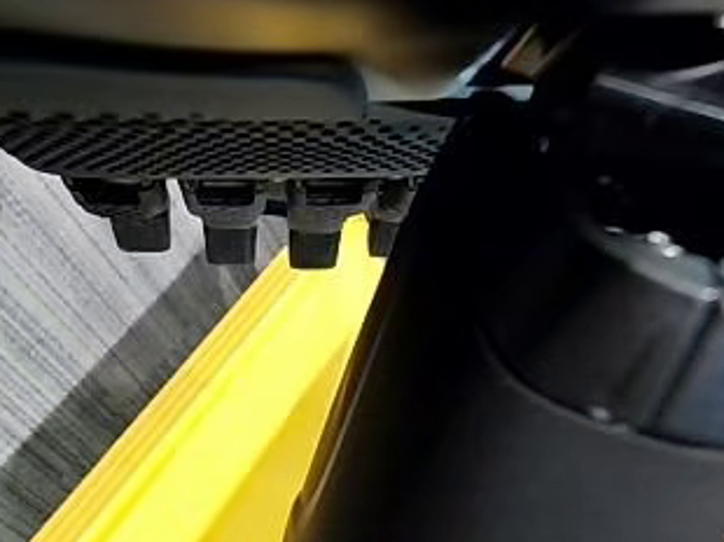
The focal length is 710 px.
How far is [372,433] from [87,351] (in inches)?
26.00

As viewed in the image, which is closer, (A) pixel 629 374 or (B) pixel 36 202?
(A) pixel 629 374

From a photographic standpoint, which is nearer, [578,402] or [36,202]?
[578,402]

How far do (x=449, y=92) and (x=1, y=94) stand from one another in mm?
43

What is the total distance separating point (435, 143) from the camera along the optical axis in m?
0.084

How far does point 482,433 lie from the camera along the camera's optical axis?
0.061m

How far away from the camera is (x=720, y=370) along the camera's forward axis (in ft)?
0.188

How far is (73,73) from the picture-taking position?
6.3cm

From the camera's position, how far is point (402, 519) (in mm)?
66

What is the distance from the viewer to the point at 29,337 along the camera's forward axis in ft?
2.021

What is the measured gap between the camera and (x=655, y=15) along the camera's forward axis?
0.056 m

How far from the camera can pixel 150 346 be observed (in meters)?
0.722

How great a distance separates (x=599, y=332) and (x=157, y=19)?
0.142 feet

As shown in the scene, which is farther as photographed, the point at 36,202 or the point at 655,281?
the point at 36,202

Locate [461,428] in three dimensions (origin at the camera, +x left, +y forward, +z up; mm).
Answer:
(-8, 62, -14)

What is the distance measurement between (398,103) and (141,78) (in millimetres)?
25

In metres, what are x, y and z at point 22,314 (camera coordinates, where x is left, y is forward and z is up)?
(0.310, 0.608, -0.039)

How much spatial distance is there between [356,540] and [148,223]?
0.097 m

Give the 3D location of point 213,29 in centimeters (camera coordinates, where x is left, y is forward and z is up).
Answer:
(1.2, 5.8, 2.0)

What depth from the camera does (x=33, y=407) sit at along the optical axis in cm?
63.3

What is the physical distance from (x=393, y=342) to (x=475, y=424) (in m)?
0.011
